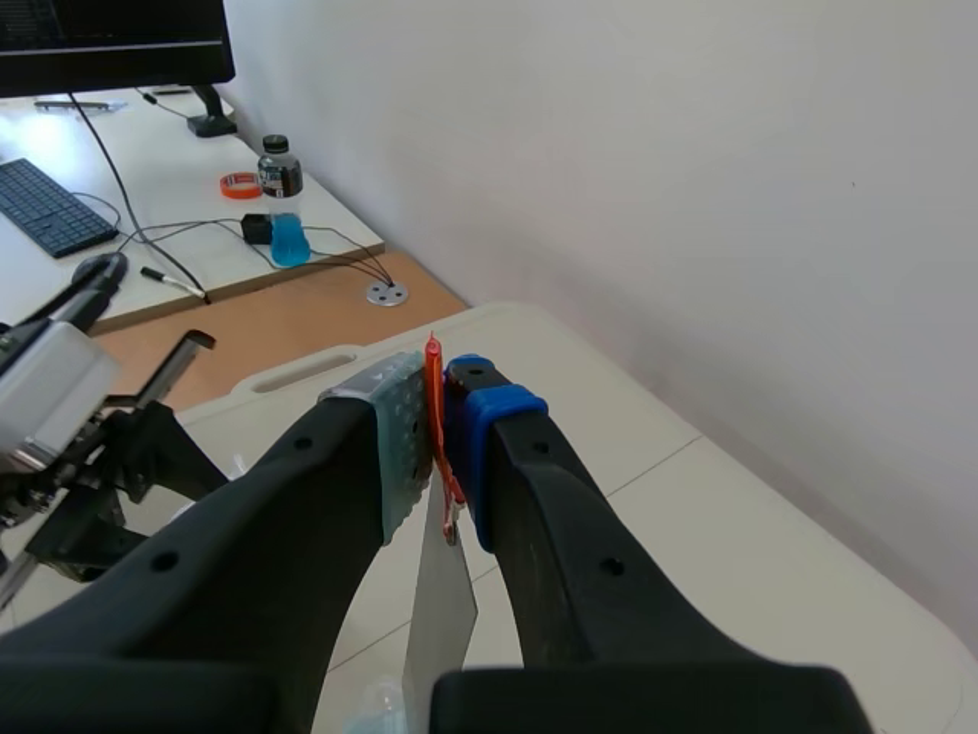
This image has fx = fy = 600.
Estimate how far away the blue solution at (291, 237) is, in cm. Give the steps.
Real size ≈ 9.0 cm
Edges: (291, 214), (291, 265)
Size in the image = 265 - 214 = 51 px
Distance from the camera = focal length × real size / size in the image = 600 × 9.0 / 51 = 105.9 cm
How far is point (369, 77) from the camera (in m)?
1.048
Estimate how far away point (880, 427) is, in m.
0.561
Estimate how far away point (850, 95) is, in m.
0.484
